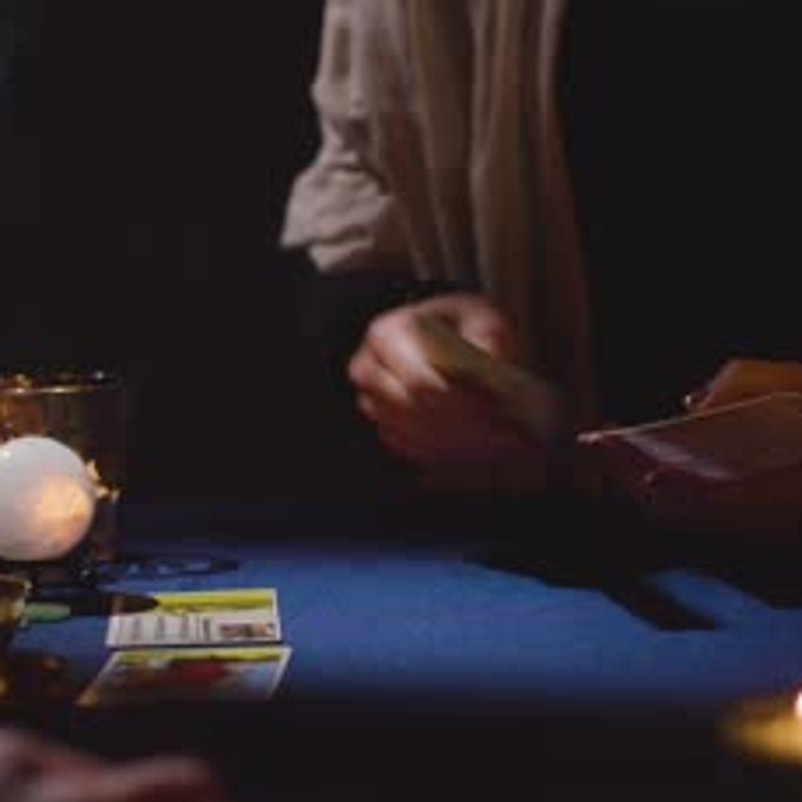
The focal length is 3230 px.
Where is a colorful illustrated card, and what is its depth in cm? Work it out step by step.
Location: (187, 674)
Endpoints: (89, 684), (285, 667)
Span in the image = √((285 − 89)² + (684 − 667)²) = 197 px
Actual span ≈ 7.5 cm
Depth = focal length × actual span ÷ span in the image = 3230 × 7.5 ÷ 197 = 123.0 cm
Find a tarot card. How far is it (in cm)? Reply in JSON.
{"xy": [744, 436], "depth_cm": 139.0}
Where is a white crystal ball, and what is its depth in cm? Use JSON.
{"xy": [33, 499], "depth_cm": 137.8}
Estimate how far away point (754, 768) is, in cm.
99.6
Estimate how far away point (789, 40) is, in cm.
175.1
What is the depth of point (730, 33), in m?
1.758
